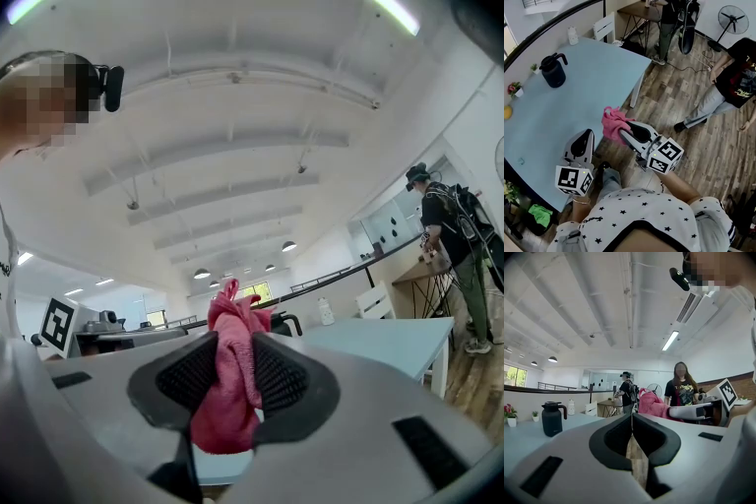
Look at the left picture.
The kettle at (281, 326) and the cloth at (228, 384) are 60 cm apart.
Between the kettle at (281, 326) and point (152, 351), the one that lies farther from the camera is the kettle at (281, 326).
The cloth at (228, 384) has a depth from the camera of 8 cm.
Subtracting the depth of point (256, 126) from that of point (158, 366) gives -212 cm.
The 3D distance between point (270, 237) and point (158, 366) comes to 605 cm.
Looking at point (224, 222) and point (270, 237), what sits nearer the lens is point (224, 222).
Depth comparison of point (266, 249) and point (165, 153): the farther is point (266, 249).
